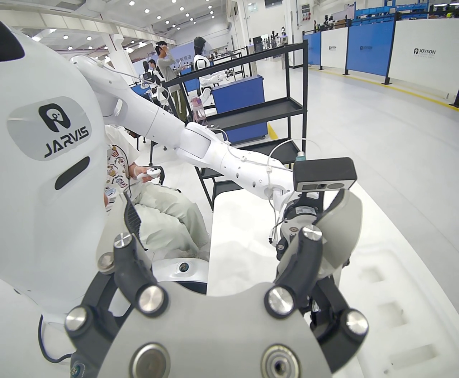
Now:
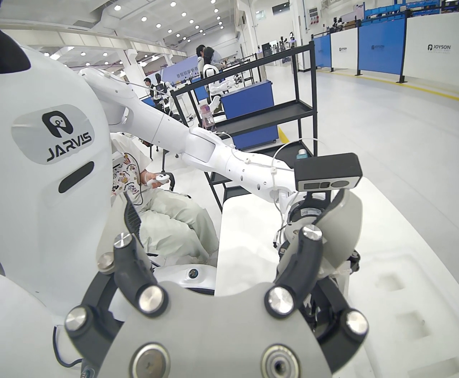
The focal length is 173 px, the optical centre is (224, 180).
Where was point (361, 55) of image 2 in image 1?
[349, 55]
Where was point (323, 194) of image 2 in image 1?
[317, 193]
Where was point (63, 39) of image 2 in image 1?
[44, 21]
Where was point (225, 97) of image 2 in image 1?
[216, 90]
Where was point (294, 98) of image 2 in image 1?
[285, 95]
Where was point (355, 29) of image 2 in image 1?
[345, 28]
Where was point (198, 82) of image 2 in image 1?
[189, 74]
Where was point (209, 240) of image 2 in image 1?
[199, 234]
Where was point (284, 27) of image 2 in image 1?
[276, 21]
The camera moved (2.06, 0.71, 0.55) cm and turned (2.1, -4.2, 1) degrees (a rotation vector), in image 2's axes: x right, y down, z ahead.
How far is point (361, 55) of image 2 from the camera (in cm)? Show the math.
Match in image 1: (349, 55)
Lens distortion: too large to triangulate
Estimated depth ≈ 261.2 cm
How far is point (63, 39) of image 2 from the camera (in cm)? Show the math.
Match in image 1: (44, 21)
Lens distortion: too large to triangulate
Estimated depth ≈ 341.1 cm
